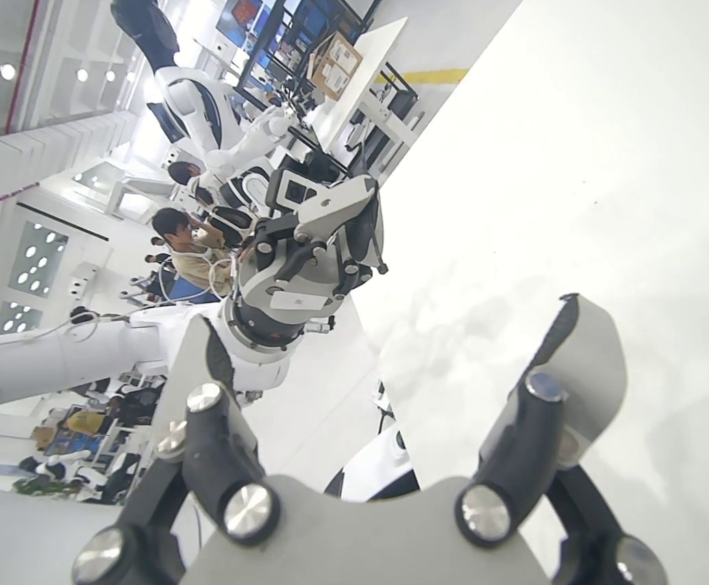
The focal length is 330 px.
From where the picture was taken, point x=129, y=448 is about 145 in away.
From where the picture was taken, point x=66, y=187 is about 181 in away.
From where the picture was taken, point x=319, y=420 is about 69 in away.
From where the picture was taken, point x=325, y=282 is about 8 in away.
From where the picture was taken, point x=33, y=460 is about 140 in away.
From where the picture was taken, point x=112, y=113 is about 195 in away.
